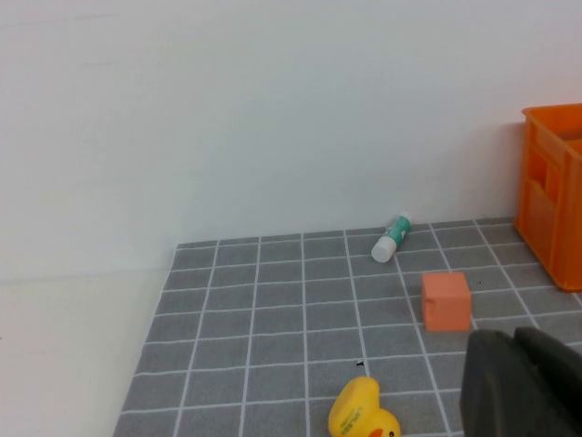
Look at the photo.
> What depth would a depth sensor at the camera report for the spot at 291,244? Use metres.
0.649
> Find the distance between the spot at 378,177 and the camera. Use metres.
0.634
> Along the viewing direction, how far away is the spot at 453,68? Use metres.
0.579
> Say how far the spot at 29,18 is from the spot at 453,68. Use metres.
0.428
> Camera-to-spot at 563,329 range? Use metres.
0.474
